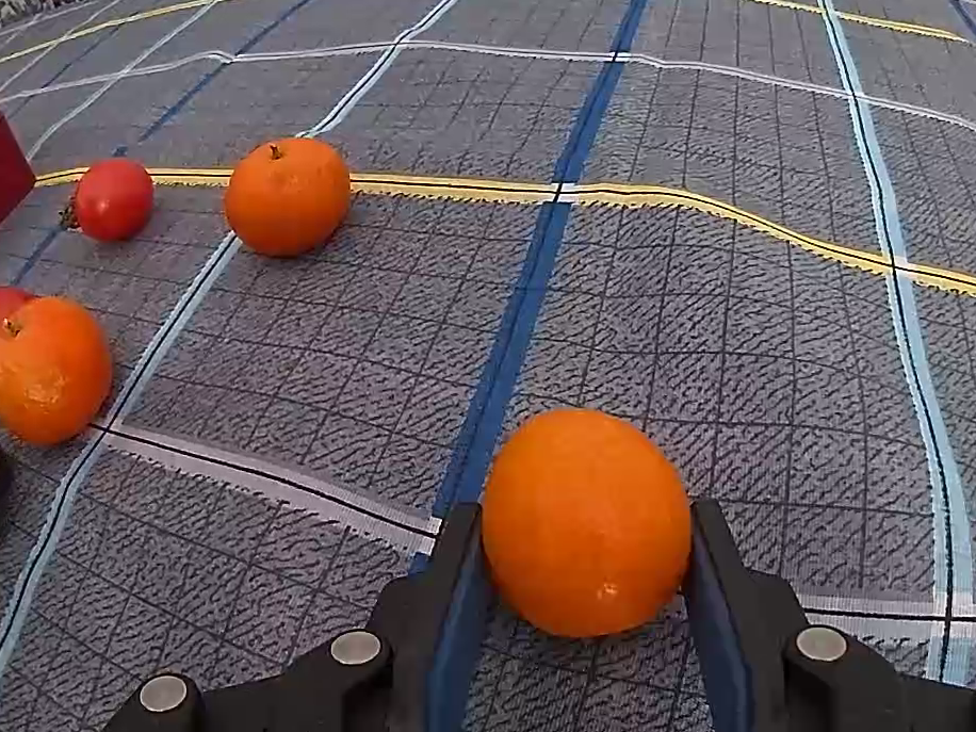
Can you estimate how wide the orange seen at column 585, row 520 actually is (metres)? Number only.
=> 0.034
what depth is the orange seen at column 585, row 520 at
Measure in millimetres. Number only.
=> 97
